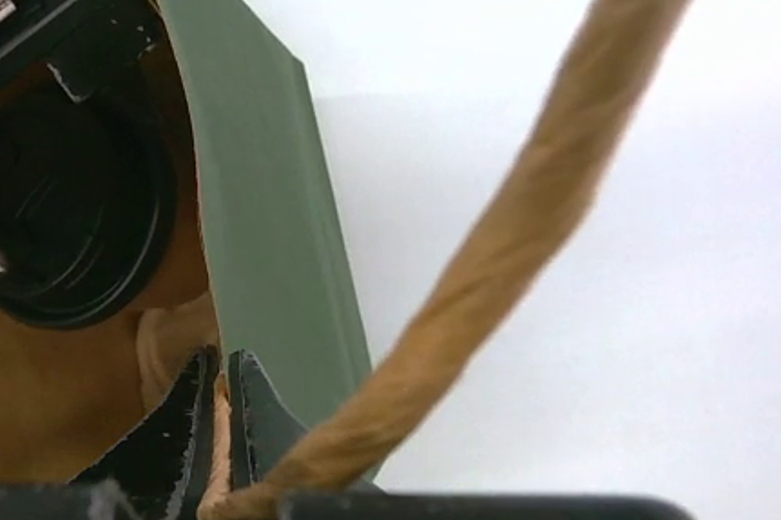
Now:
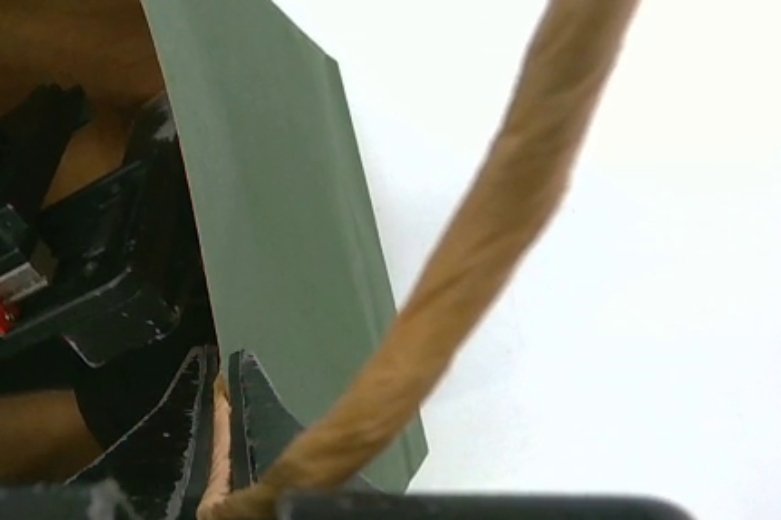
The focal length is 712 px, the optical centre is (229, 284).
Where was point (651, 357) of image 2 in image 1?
[614, 348]
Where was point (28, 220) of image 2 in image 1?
moved
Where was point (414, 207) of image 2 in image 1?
[365, 194]
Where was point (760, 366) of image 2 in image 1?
[730, 358]
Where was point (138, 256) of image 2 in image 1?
moved
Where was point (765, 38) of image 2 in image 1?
[749, 13]
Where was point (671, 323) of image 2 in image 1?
[636, 313]
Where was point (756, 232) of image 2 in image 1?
[731, 218]
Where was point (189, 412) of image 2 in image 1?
on the gripper
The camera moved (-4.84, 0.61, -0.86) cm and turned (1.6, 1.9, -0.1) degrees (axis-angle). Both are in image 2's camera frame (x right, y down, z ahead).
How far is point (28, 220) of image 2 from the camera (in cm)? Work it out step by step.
Same point in image 1: it moved, so can't triangulate
Estimated depth ≈ 15.9 cm
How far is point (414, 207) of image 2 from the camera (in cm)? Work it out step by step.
Same point in image 1: (365, 194)
Lens distortion: small
With the camera's turn undone = (365, 194) rotated by (-1.6, -1.9, 0.1) degrees = (340, 215)
Shift in x = 340 - 414 = -74 px
Pixels from centre = 340 - 229 = 111 px
Depth = (focal length * move right - pixels from centre * move ahead) / shift = (712 * (-4.84) - 111 * (-0.86)) / (-74) = (-3446.08 - (-95.46)) / (-74) = -3350.62 / (-74) = 45.3 cm
